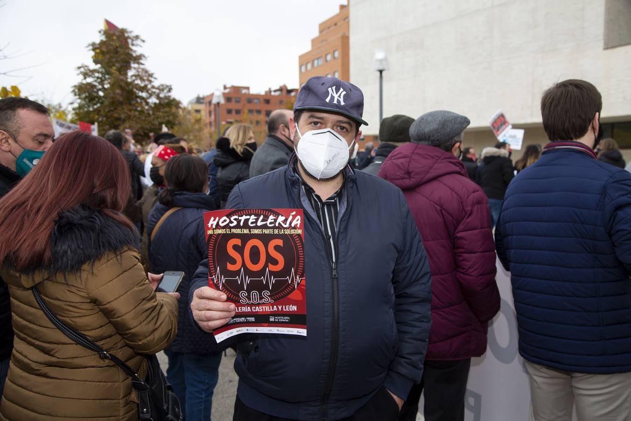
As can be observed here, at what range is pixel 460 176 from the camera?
256cm

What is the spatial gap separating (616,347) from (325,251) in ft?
5.17

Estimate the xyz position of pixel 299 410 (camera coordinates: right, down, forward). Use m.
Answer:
(-0.06, 0.77, 1.68)

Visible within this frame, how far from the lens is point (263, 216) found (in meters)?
1.53

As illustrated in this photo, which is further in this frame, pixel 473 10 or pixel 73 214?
pixel 473 10

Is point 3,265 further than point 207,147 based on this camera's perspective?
No

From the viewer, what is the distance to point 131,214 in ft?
12.5

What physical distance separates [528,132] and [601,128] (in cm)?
2597

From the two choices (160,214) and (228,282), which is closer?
(228,282)

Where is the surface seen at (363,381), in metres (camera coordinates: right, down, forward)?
(0.19, 0.66, 1.71)

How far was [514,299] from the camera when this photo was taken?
2449 mm

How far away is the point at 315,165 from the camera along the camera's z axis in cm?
181

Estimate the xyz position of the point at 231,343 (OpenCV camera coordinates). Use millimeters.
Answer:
(-324, 514, 1689)

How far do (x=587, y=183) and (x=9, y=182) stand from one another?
2.95 meters

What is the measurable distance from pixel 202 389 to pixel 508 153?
9.88 m

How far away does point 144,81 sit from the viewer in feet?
65.9

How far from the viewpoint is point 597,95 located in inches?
88.8

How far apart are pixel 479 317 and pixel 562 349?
48 cm

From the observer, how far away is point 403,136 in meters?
3.67

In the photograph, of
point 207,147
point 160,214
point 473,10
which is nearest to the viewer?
point 160,214

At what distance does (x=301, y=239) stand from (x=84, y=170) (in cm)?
101

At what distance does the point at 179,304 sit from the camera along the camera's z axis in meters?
3.00

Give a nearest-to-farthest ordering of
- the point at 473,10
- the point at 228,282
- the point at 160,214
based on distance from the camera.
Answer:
the point at 228,282, the point at 160,214, the point at 473,10
